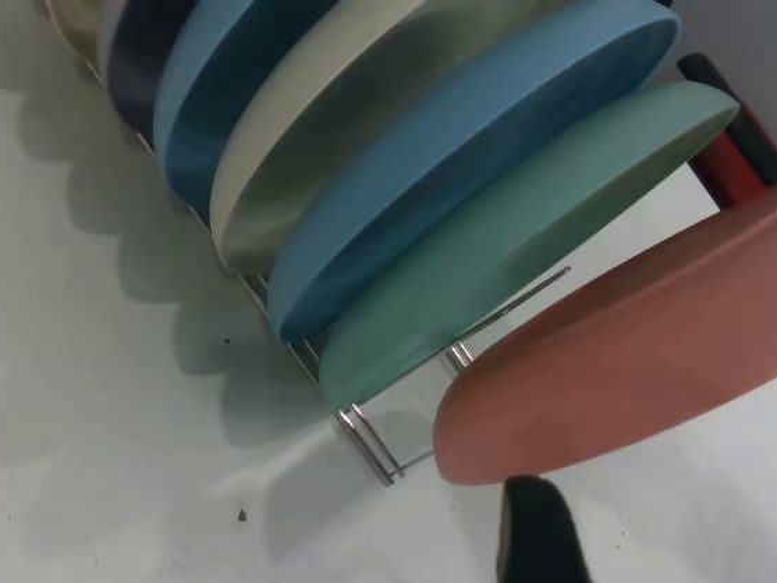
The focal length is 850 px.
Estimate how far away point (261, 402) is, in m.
0.377
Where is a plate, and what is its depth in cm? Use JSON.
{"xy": [596, 170], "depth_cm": 25.0}
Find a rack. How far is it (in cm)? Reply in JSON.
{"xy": [352, 420], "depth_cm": 39.6}
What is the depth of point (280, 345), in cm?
39.4
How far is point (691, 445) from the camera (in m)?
0.541
